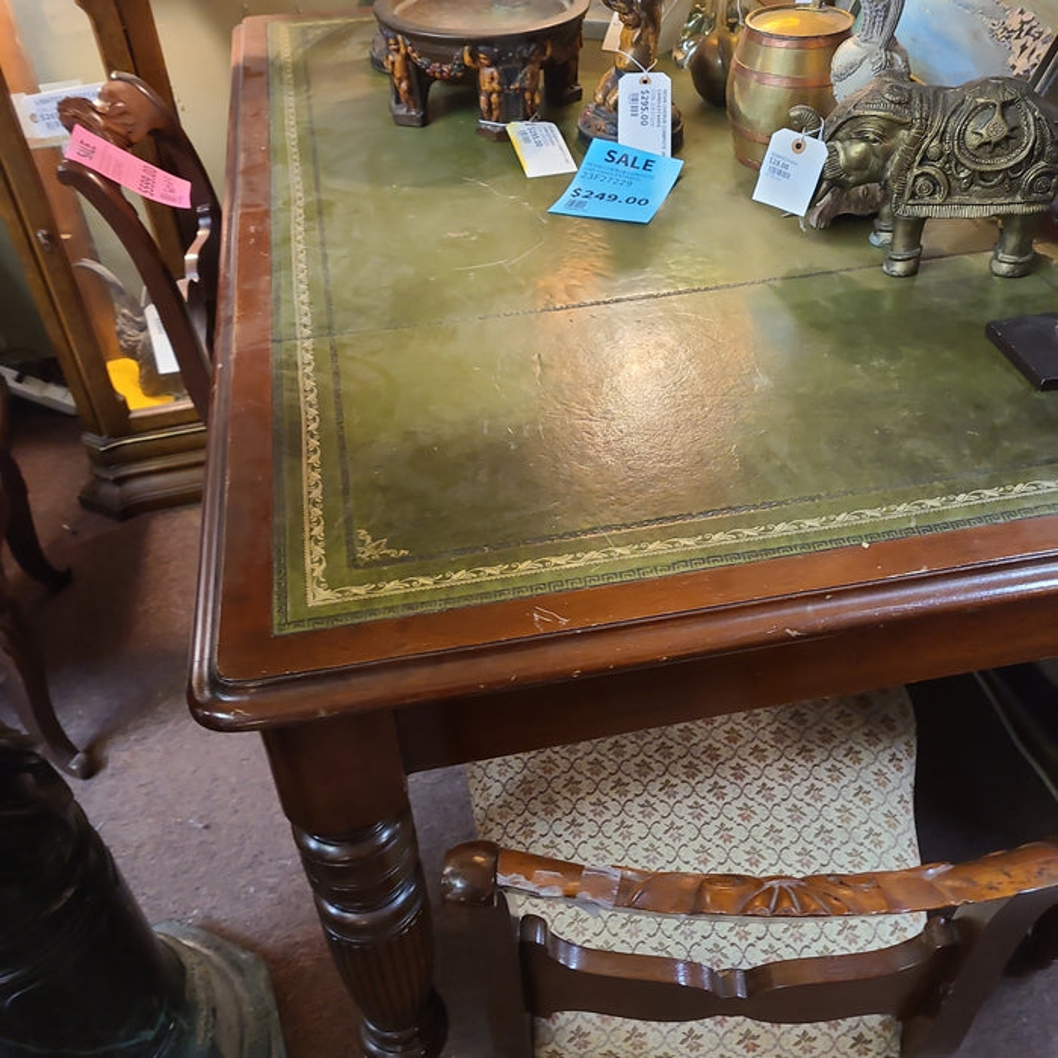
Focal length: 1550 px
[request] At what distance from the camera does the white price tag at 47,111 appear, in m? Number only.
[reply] 1.413
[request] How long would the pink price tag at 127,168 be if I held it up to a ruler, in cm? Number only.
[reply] 10.5
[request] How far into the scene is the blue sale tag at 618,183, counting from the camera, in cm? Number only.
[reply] 119.3
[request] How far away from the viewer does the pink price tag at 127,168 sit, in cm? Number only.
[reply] 121.0
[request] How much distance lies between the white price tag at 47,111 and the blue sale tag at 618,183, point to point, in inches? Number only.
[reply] 22.3
